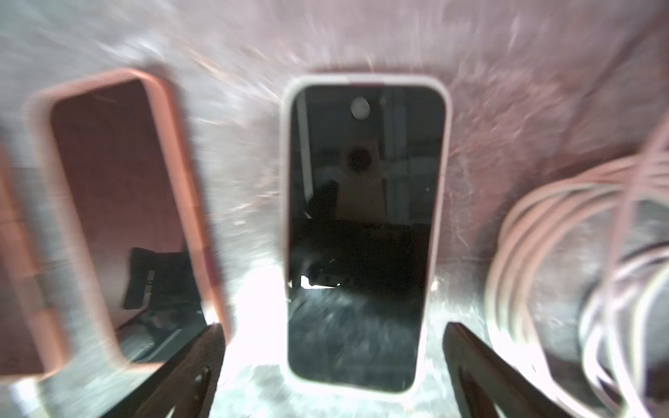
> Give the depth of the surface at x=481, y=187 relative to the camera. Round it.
0.12 metres
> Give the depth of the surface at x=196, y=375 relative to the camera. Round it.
0.08 metres
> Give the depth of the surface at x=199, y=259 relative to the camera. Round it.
0.13 metres
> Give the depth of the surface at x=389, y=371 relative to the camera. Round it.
0.13 metres
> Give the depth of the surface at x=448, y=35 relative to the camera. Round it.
0.11 metres
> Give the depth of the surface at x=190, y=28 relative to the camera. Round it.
0.12 metres
